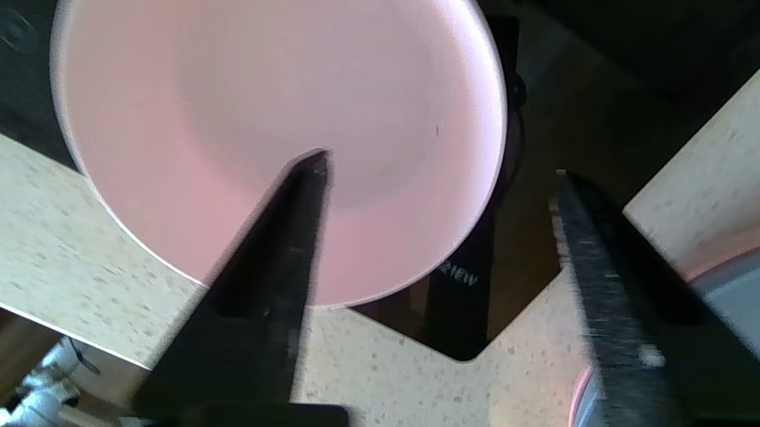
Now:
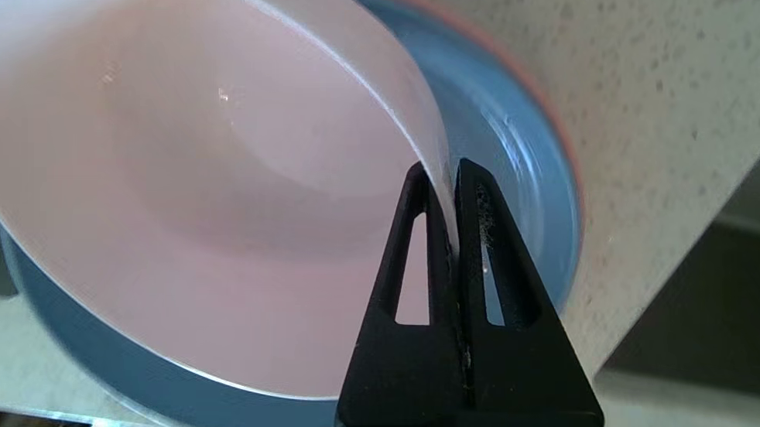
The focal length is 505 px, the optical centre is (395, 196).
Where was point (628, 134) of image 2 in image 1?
out of view
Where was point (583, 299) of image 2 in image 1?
out of view
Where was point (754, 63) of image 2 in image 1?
out of view
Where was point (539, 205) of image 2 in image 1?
out of view
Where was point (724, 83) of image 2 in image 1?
out of view
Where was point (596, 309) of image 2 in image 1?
out of view
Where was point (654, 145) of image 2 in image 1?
out of view
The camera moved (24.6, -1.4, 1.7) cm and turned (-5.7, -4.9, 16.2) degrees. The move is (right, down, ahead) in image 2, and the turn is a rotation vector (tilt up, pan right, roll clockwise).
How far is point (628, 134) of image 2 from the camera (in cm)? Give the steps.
Match in image 1: out of view, so can't triangulate
Estimated depth: about 19.9 cm
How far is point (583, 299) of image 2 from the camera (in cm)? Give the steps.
Match in image 1: out of view, so can't triangulate
Estimated depth: about 24.4 cm
